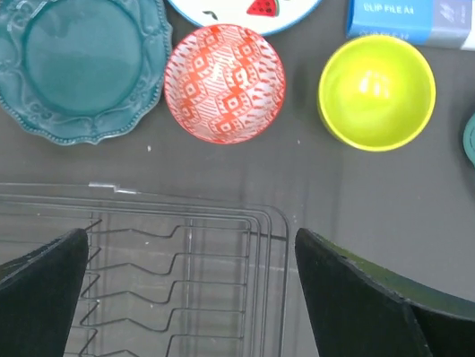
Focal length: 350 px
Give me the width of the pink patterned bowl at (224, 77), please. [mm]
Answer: About 117 mm.
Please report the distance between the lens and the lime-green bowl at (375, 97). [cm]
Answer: About 36.9 cm.
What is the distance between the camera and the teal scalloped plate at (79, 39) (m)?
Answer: About 0.392 m.
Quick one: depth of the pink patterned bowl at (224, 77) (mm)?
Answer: About 356 mm.
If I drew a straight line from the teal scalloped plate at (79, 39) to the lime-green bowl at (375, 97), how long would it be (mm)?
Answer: About 330 mm.
